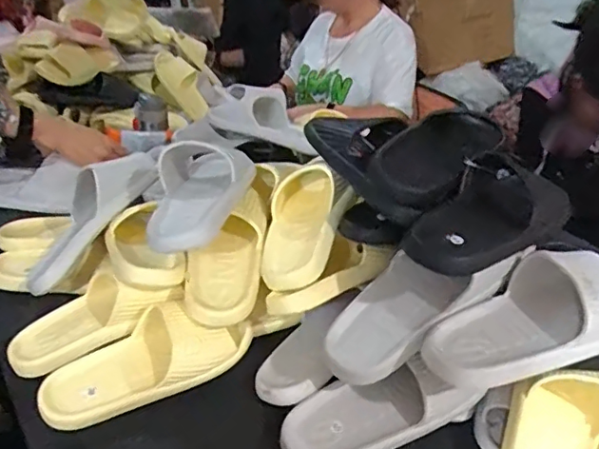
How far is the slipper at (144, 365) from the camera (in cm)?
63.3
